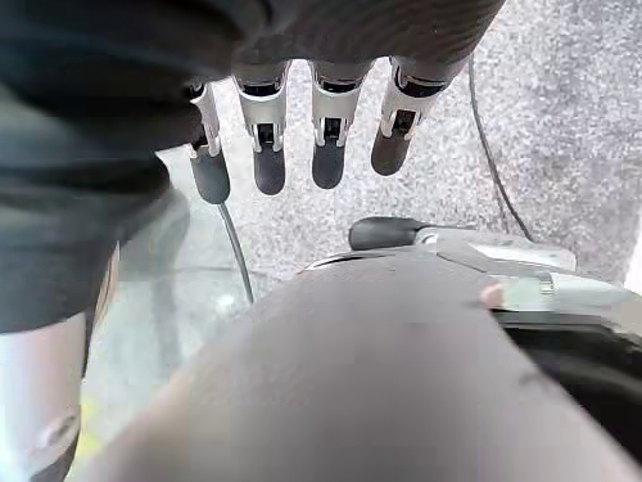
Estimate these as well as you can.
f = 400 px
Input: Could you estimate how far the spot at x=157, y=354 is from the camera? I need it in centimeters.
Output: Looks like 69.8 cm.
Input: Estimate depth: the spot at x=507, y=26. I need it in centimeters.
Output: 60.9 cm, roughly.
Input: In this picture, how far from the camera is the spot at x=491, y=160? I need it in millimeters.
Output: It's roughly 618 mm from the lens.
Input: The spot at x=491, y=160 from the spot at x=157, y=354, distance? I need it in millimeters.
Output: They're about 630 mm apart.
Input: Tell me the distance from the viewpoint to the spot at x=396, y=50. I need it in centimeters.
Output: Somewhere near 8.6 cm.
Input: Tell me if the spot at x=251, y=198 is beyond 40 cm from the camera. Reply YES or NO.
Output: YES.
